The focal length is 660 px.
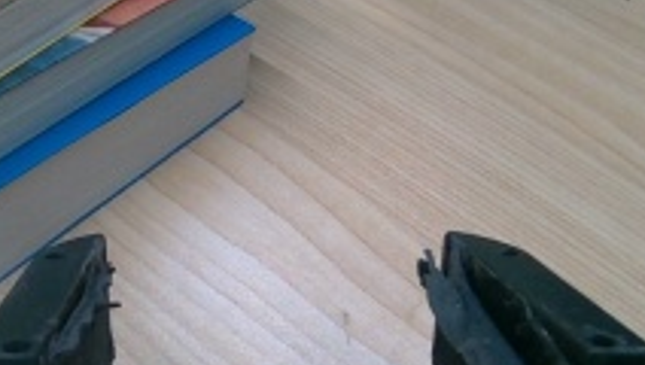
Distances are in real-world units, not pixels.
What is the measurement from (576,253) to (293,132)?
9.3 cm

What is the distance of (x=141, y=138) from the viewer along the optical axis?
0.181m

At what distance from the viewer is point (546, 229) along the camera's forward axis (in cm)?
21.1

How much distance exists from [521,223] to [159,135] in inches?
4.40

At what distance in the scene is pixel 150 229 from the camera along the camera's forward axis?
0.183 m

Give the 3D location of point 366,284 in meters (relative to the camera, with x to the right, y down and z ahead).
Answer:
(0.011, 0.028, 0.185)

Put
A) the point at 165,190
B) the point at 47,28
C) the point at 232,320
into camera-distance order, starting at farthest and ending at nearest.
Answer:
the point at 165,190
the point at 232,320
the point at 47,28

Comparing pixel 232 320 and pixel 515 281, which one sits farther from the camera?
pixel 232 320

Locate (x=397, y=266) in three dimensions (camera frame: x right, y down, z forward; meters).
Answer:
(0.020, 0.024, 0.191)

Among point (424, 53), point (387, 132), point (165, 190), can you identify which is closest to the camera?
point (165, 190)

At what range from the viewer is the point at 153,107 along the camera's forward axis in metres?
0.177

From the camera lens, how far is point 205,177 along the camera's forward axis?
0.199 m

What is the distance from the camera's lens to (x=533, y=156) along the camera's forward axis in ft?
0.762

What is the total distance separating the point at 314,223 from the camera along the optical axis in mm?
195

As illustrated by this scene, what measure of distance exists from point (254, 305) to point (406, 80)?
0.112 meters

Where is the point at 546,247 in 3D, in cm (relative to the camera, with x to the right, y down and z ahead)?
(6.5, 2.0, 20.6)

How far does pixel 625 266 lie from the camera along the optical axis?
207 mm

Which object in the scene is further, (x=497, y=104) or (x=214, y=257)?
(x=497, y=104)

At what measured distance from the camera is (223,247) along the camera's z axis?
0.183 m

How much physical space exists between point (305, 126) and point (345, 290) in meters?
0.064

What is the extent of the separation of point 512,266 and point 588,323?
17 mm

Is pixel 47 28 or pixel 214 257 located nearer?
pixel 47 28

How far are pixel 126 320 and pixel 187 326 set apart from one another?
1.6 centimetres
